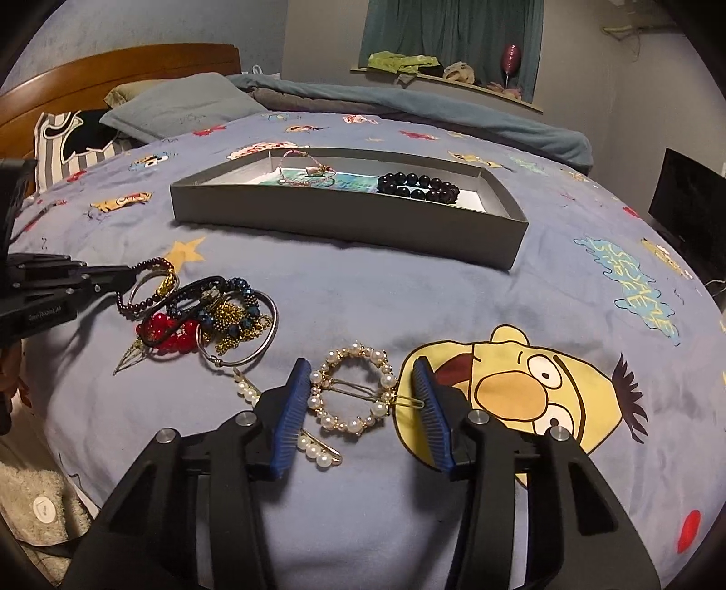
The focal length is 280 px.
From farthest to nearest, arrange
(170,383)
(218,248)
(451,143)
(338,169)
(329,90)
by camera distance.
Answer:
(329,90)
(451,143)
(338,169)
(218,248)
(170,383)

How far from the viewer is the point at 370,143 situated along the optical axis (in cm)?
55.5

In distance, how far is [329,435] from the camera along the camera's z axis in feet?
0.34

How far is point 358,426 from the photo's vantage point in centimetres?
10.1

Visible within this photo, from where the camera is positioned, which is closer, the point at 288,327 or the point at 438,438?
the point at 438,438

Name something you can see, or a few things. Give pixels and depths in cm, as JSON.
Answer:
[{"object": "tray", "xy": [345, 223], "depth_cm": 18.1}, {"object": "pearl bar clip", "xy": [318, 449], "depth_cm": 9.7}, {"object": "round pearl hair clip", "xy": [352, 393], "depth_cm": 11.4}]

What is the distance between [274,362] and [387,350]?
2.12 inches

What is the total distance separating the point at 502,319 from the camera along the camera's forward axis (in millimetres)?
139

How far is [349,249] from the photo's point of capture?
18.1 cm

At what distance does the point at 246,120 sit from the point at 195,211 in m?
0.83

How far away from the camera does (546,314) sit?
13.8cm

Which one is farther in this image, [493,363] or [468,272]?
[468,272]

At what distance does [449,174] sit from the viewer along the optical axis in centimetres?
30.7

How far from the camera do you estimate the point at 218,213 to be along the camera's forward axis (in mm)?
200

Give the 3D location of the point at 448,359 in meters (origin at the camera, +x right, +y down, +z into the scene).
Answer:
(0.042, 0.029, 0.123)

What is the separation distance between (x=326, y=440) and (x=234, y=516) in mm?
62

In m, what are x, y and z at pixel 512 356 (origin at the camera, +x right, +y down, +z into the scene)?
(0.077, 0.030, 0.123)

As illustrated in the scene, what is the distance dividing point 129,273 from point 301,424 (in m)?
0.18
